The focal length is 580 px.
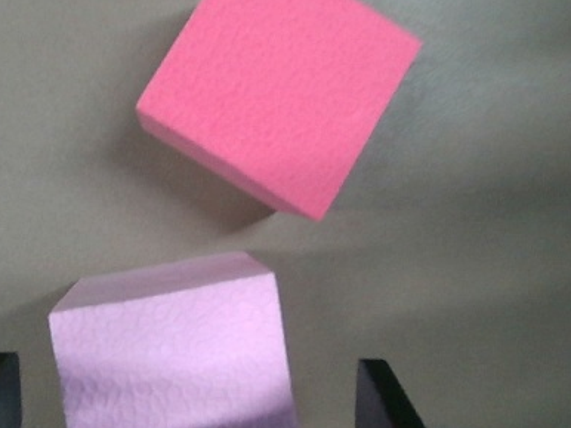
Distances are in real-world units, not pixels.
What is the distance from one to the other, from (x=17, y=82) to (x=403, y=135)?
0.147m

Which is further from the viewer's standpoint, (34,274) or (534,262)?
(534,262)

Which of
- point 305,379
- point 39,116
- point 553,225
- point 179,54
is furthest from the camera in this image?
point 553,225

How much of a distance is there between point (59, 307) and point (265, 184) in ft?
0.211

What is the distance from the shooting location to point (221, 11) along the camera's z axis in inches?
6.01

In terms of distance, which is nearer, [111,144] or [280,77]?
[280,77]

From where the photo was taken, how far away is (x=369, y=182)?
22.7 cm

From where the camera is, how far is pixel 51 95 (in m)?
0.198

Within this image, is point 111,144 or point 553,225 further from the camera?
point 553,225

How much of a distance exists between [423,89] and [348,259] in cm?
7.3

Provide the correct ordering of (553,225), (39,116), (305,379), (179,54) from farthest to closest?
1. (553,225)
2. (305,379)
3. (39,116)
4. (179,54)

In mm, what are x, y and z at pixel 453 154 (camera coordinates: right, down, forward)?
(66, -24, 234)

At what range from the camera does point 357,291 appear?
22.7 centimetres

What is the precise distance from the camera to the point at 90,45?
201 mm

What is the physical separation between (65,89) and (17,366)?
101 millimetres

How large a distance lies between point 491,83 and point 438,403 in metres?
0.128

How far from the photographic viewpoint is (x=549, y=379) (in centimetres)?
24.7

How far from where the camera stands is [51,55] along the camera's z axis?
198 mm

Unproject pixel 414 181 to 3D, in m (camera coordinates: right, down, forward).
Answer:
(0.050, -0.013, 0.231)

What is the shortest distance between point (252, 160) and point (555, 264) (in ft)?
0.496

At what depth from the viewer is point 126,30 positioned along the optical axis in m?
0.203

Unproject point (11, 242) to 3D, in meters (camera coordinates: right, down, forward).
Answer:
(-0.099, 0.010, 0.198)

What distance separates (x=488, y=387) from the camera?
9.48 inches
